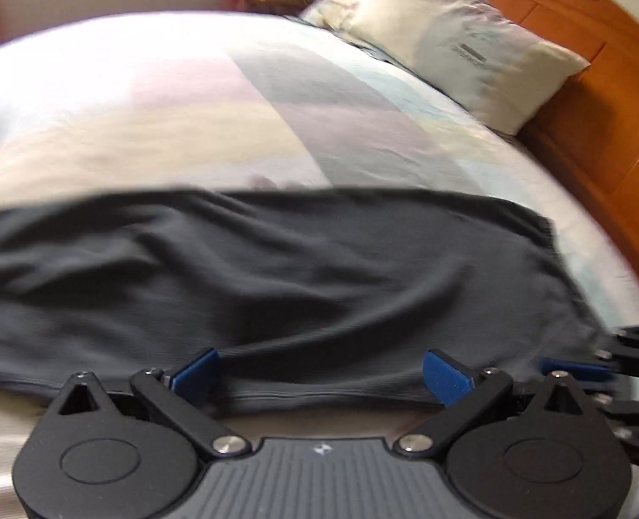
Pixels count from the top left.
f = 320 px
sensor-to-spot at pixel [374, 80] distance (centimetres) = 58
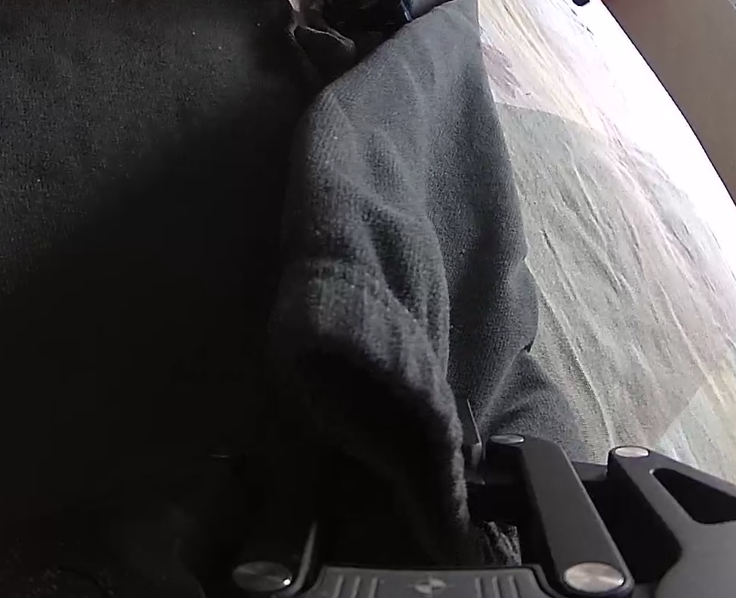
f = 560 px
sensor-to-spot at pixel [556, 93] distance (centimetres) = 45
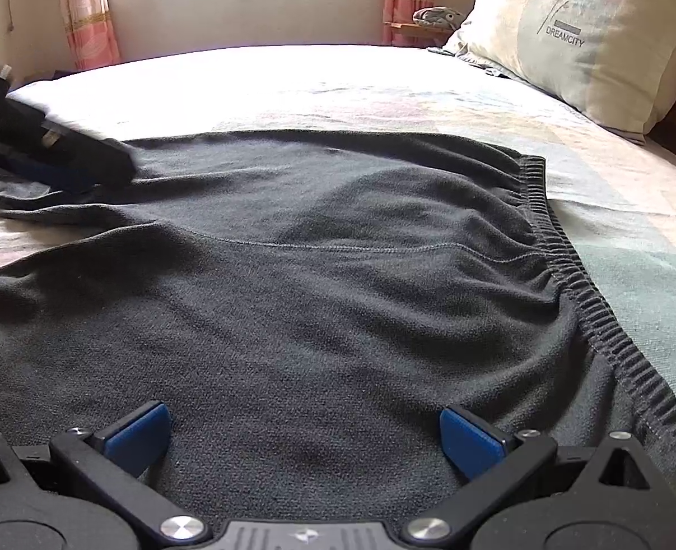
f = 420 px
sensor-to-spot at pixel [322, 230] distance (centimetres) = 24
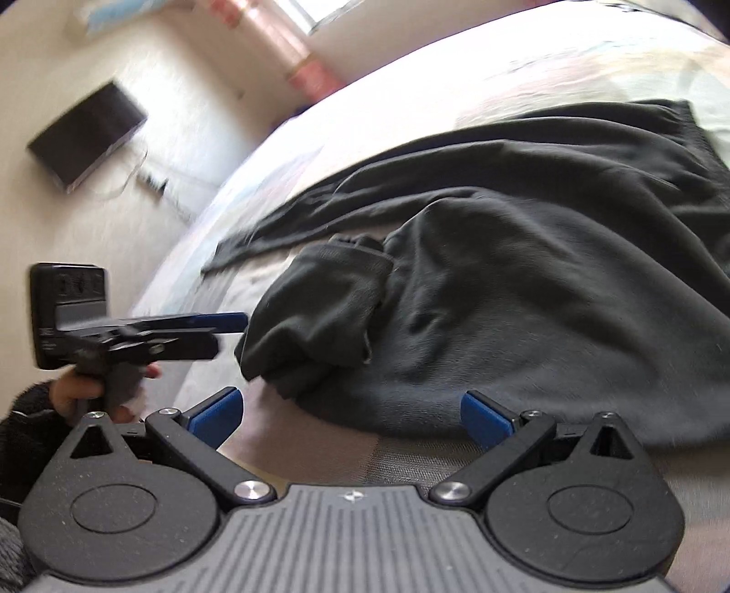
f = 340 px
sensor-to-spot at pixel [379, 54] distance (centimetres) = 197
